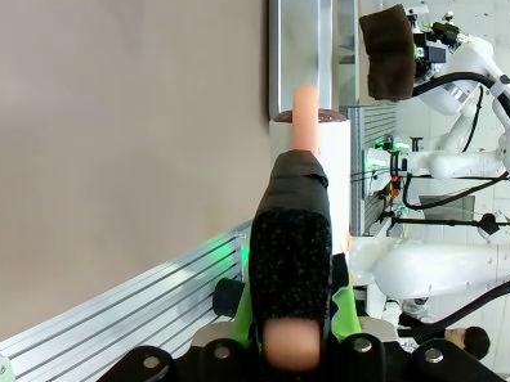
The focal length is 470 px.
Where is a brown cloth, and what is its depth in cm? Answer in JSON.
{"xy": [385, 30], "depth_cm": 73.2}
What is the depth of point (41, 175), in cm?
36.8
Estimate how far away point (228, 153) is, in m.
0.657
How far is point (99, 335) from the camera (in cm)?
60.8
